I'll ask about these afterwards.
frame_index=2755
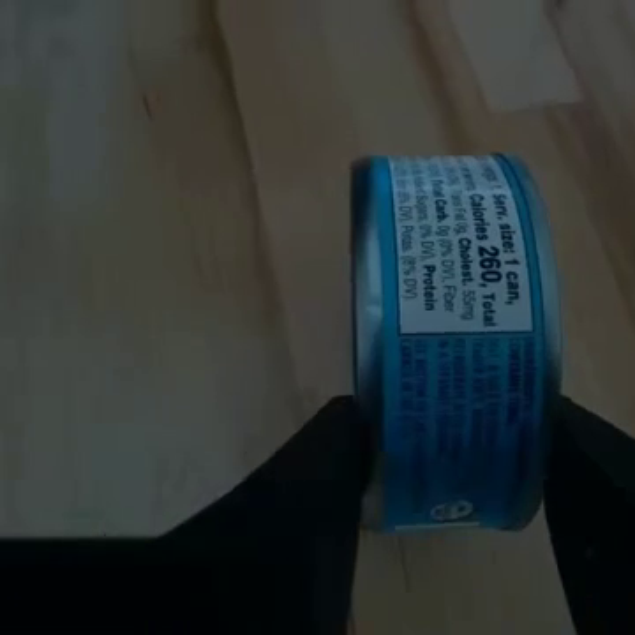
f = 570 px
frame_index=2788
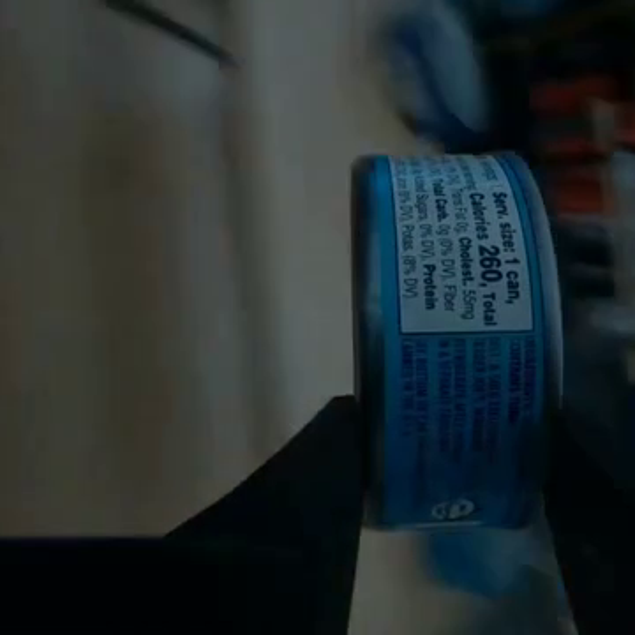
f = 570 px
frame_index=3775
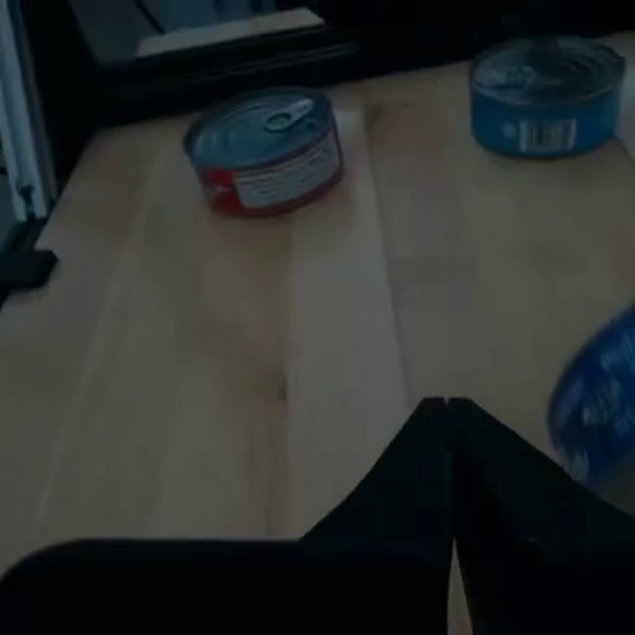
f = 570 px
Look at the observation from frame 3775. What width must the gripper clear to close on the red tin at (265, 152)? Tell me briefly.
Roughly 0.076 m.
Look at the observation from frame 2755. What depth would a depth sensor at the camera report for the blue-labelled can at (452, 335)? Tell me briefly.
I'd say 0.092 m.
